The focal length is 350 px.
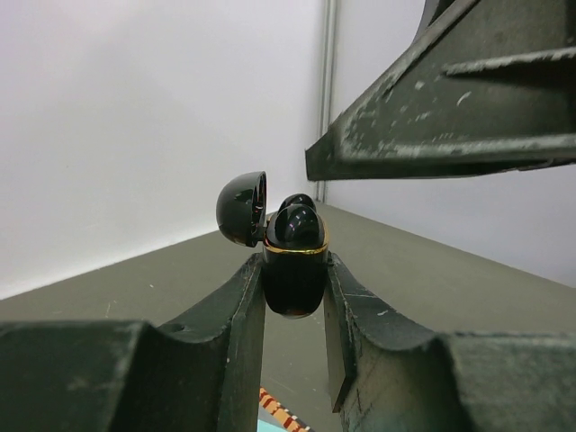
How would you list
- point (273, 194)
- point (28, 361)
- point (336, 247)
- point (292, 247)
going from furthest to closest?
point (273, 194) → point (336, 247) → point (292, 247) → point (28, 361)

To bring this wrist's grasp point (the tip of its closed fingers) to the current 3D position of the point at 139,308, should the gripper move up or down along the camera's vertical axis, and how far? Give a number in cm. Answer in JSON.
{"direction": "down", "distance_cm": 12.1}

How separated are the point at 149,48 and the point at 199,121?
16.3cm

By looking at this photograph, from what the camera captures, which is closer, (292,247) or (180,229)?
(292,247)

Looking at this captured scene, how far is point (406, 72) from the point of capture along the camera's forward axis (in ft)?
0.34

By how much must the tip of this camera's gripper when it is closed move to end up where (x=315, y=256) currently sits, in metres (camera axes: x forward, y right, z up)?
(-0.037, 0.006, 0.006)

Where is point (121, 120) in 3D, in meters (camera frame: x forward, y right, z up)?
(0.631, -0.310, 0.174)

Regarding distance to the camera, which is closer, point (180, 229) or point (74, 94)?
point (74, 94)

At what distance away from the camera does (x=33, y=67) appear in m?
0.52

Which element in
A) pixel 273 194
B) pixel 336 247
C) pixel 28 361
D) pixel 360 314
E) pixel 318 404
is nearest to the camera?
pixel 28 361

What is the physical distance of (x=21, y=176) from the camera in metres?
0.55

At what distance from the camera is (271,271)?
0.12m

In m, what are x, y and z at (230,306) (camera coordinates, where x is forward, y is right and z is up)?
(0.090, -0.016, -0.023)

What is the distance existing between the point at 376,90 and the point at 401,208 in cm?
83.3

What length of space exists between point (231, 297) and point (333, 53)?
3.154ft

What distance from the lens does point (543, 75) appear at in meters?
0.09

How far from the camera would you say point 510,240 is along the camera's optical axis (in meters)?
0.73

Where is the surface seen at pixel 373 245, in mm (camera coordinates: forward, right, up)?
(765, 175, -62)

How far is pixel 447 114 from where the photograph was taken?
0.320 ft

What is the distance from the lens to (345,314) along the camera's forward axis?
8.6cm

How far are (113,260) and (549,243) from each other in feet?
2.80

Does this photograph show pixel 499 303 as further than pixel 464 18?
Yes

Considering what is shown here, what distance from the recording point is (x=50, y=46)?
1.737 feet

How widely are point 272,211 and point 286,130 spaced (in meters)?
0.22

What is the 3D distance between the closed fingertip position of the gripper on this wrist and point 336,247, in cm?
61.3

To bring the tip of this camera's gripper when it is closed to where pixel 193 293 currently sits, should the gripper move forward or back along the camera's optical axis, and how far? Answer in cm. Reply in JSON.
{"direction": "forward", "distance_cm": 42.7}
